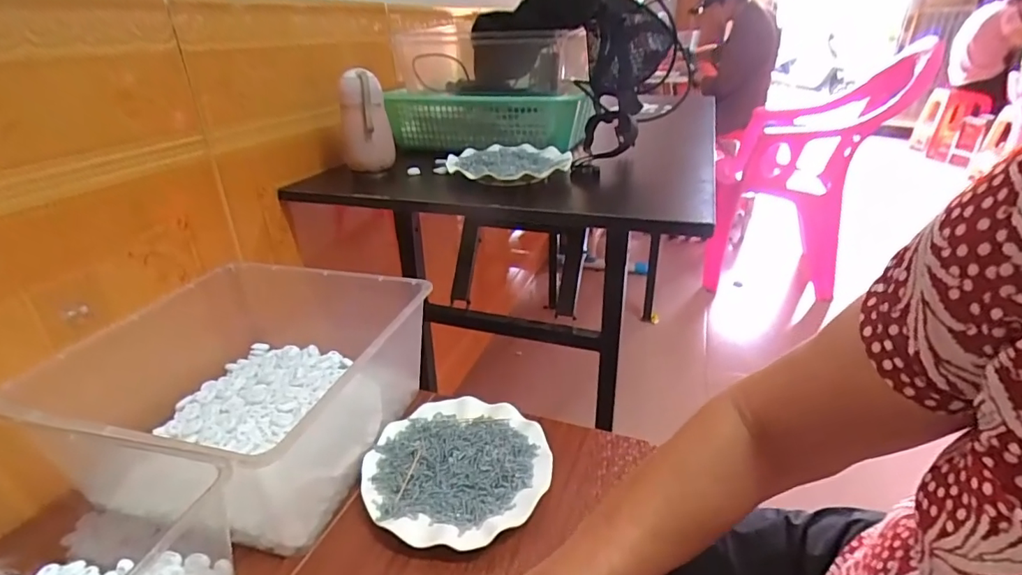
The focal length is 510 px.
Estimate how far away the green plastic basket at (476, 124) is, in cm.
88.8
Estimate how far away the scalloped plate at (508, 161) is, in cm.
74.9
